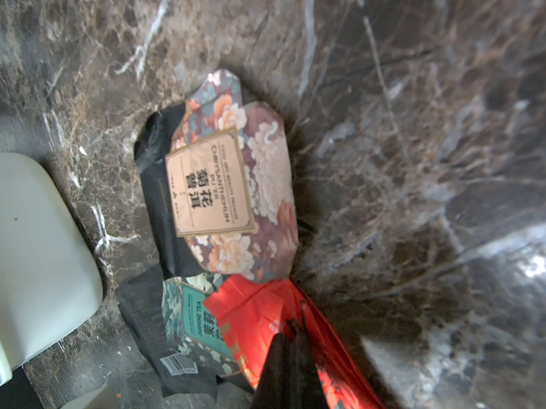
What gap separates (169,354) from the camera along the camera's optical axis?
16.8 cm

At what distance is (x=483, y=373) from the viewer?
0.227 feet

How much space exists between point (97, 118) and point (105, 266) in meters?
0.113

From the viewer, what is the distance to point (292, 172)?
88 mm

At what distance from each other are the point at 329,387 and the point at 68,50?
21.8cm

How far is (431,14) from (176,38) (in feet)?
0.311

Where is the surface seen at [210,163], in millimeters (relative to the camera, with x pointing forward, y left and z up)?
(90, 24, 15)

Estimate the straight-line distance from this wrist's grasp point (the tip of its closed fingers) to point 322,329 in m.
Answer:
0.016

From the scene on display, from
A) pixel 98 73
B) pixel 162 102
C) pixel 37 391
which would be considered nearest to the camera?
pixel 162 102

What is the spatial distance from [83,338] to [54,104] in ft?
0.814

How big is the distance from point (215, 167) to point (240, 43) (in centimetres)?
4.4

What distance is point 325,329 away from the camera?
0.092 m

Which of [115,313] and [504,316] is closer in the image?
[504,316]

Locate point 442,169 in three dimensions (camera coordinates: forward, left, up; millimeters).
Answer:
(63, -49, 9)

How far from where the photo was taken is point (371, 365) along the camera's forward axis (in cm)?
9.0

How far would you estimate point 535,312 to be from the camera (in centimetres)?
5.9

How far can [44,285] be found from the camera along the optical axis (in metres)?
0.164

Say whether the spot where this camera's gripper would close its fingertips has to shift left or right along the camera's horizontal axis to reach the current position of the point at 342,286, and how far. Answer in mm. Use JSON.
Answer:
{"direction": "right", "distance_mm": 21}

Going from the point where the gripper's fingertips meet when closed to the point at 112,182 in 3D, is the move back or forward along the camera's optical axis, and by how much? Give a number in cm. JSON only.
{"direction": "forward", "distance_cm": 6.4}

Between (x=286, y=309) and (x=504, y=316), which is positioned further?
(x=286, y=309)

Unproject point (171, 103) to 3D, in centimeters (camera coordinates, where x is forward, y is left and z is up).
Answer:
(11.3, 4.8, 4.5)

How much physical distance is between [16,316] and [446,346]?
0.231m

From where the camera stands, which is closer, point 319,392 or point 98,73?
point 319,392

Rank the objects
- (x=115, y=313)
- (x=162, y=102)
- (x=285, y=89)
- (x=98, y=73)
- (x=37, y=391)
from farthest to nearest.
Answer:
(x=37, y=391) → (x=115, y=313) → (x=98, y=73) → (x=162, y=102) → (x=285, y=89)

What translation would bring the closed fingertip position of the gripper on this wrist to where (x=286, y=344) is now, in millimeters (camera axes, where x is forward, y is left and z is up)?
(-15, 1, 7)

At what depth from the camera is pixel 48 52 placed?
158 millimetres

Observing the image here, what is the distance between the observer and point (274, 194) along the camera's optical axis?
0.082 metres
